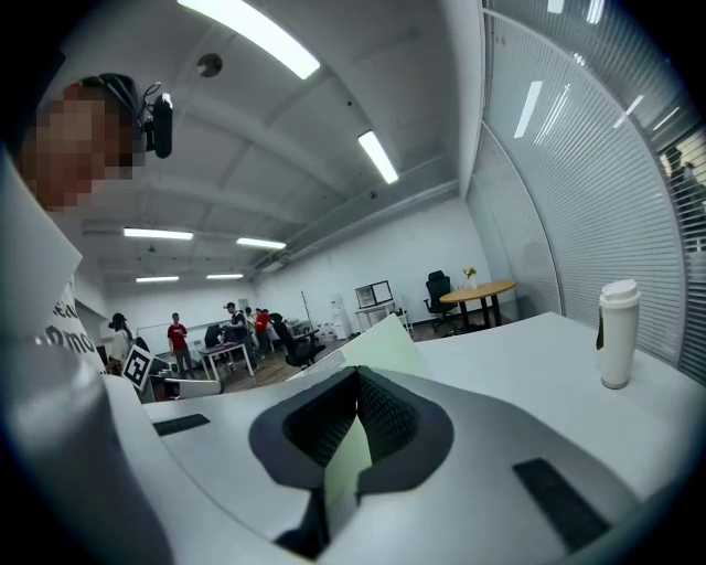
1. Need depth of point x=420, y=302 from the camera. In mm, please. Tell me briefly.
The camera is separated from point x=420, y=302 by 3495 millimetres.
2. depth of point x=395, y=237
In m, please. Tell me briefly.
The estimated depth of point x=395, y=237 from the camera is 3.715 metres.
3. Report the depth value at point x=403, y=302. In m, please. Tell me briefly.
The z-distance from the camera to point x=403, y=302 is 3.682 metres.
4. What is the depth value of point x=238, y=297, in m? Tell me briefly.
The z-distance from the camera to point x=238, y=297 is 5.231 metres.
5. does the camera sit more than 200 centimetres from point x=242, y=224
yes
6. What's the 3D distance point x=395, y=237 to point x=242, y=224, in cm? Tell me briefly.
Measured in 3D, the distance from point x=395, y=237 to point x=242, y=224 is 375.8 centimetres.
